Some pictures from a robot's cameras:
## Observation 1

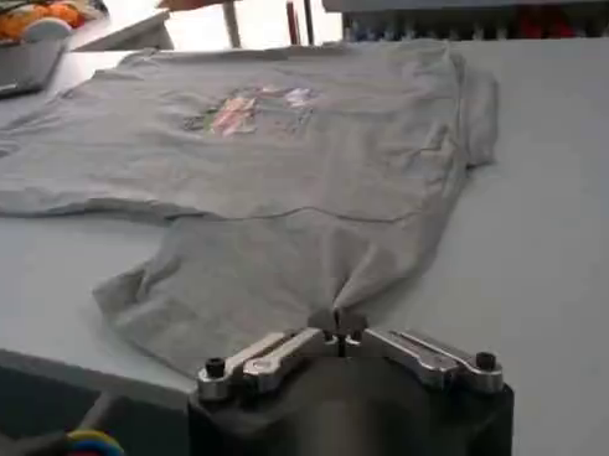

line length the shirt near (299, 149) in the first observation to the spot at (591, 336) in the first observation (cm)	25.4
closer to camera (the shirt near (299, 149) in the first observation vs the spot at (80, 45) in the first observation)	shirt near (299, 149) in the first observation
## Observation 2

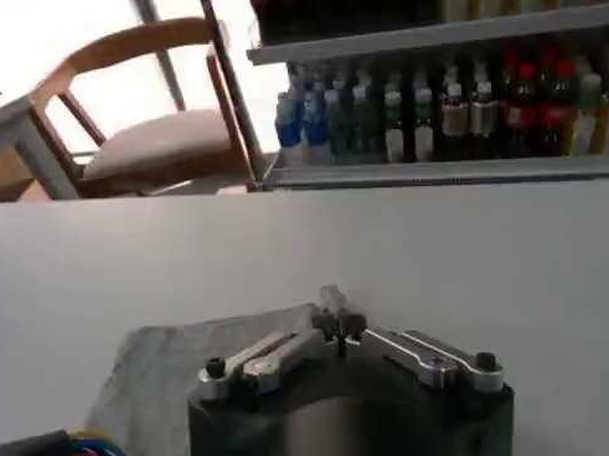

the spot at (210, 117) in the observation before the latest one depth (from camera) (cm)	43.5
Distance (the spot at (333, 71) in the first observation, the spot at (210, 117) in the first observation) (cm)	16.0
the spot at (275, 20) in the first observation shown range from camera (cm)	201.4
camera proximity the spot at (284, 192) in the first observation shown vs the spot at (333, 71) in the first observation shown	spot at (284, 192) in the first observation shown
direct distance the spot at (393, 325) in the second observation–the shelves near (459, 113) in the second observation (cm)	87.4
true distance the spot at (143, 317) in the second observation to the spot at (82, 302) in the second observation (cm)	5.6
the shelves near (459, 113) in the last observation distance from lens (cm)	95.9
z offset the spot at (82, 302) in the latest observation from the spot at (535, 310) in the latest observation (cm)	8.1
